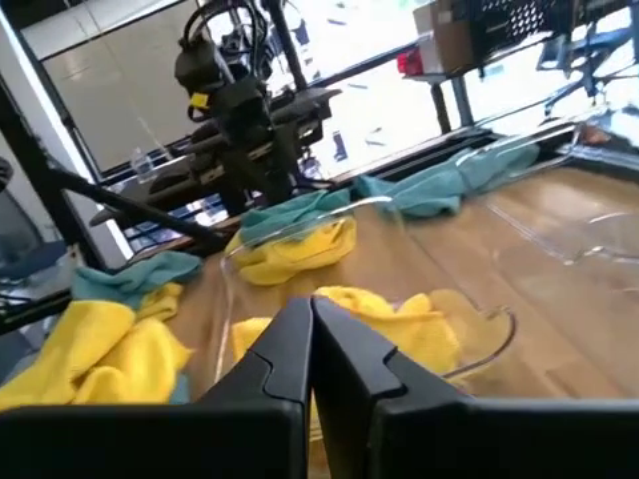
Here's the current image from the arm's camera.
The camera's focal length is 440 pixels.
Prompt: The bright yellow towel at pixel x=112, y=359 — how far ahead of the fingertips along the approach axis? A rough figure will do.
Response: 9 inches

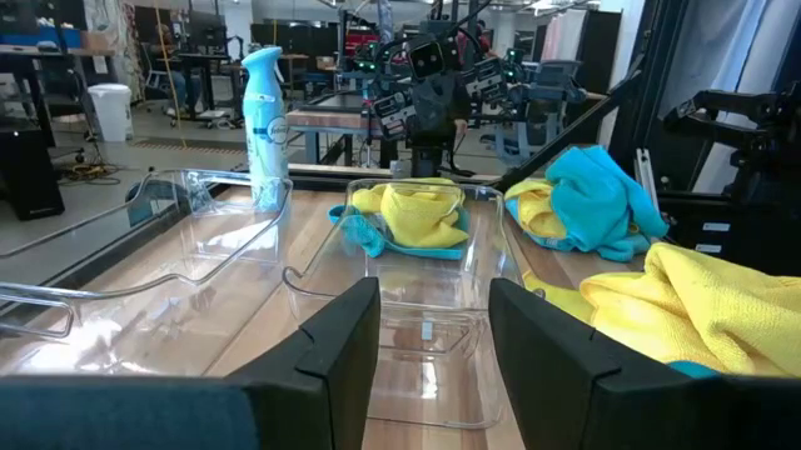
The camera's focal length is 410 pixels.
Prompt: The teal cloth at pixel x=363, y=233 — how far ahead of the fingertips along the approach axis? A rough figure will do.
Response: 15 inches

